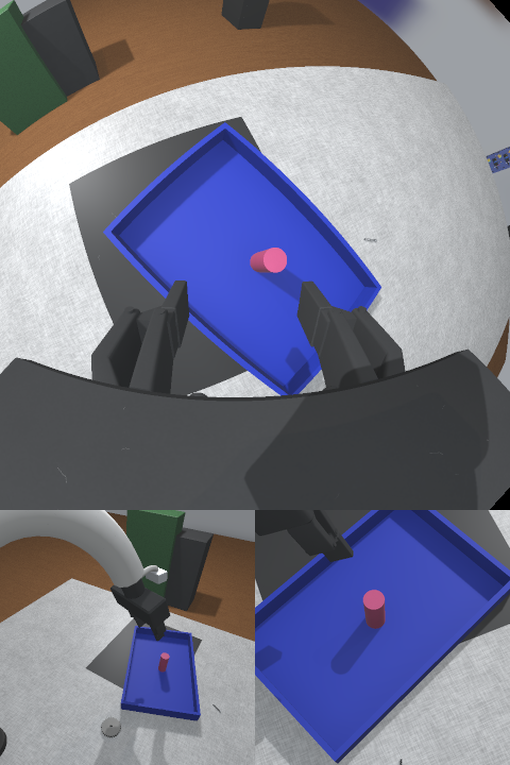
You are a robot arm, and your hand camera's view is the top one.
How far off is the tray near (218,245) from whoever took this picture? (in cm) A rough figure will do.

27 centimetres

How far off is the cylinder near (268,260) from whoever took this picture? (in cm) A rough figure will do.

22 centimetres

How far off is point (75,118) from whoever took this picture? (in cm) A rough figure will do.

96 centimetres

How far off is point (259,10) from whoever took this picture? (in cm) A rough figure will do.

112 centimetres

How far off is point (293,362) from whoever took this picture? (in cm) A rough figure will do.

29 centimetres

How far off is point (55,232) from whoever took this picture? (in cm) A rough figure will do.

22 centimetres

